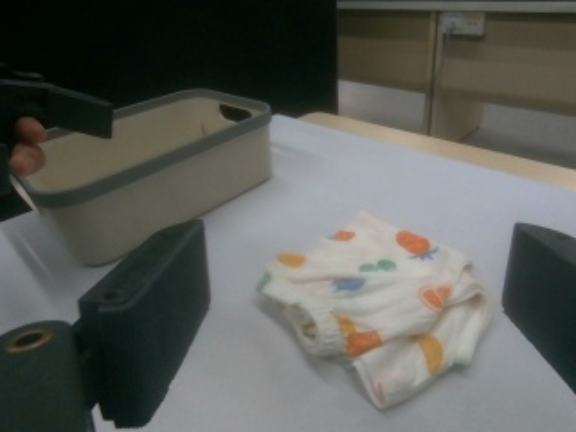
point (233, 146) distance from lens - 0.441 m
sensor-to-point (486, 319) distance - 0.265 m
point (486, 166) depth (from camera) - 0.510 m
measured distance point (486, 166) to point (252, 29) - 0.924 m
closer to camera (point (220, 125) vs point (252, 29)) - point (220, 125)
